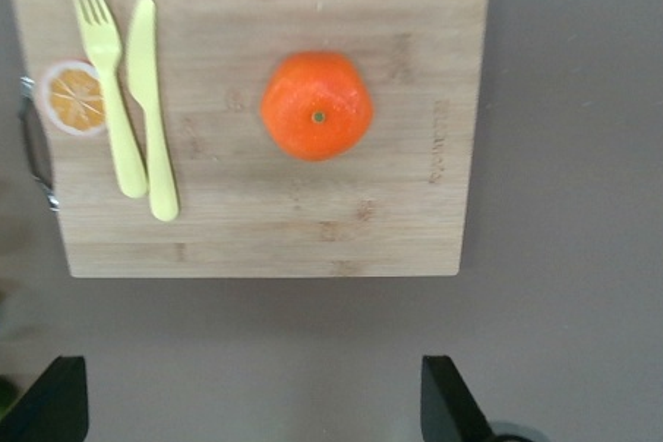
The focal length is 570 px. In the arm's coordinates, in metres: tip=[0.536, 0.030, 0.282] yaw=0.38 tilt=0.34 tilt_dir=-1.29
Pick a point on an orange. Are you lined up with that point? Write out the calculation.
Orange: at (318, 110)
Going straight down, the gripper lands at: (285, 111)
Error right in the image ~ 0.021 m
Error up in the image ~ 0.000 m
Image right, in the arm's axes = (cos(yaw), sin(yaw)) = (cos(0.38), sin(0.38)) = (0.929, 0.371)
Image up, in the arm's axes = (-sin(yaw), cos(yaw)) = (-0.371, 0.929)
Move = error right * image right + error up * image up = 0.021 * (0.929, 0.371) + 0.000 * (-0.371, 0.929) = (0.020, 0.008) m
Target = tip + move = (0.536, 0.030) + (0.020, 0.008) = (0.556, 0.038) m
Length of the move = sqrt(0.020**2 + 0.008**2) = 0.022 m
Lined up (within 0.02 m)? 0.022 >= 0.02, so no
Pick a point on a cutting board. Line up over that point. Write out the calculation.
Cutting board: at (379, 210)
Going straight down, the gripper lands at: (285, 111)
Error right in the image ~ 0.070 m
Error up in the image ~ -0.105 m
Image right, in the arm's axes = (cos(yaw), sin(yaw)) = (cos(0.38), sin(0.38)) = (0.929, 0.371)
Image up, in the arm's axes = (-sin(yaw), cos(yaw)) = (-0.371, 0.929)
Move = error right * image right + error up * image up = 0.070 * (0.929, 0.371) + (-0.105) * (-0.371, 0.929) = (0.104, -0.072) m
Target = tip + move = (0.536, 0.030) + (0.104, -0.072) = (0.640, -0.042) m
Length of the move = sqrt(0.104**2 + (-0.072)**2) = 0.126 m
Lined up to begin with (within 0.02 m)? 0.126 >= 0.02, so no
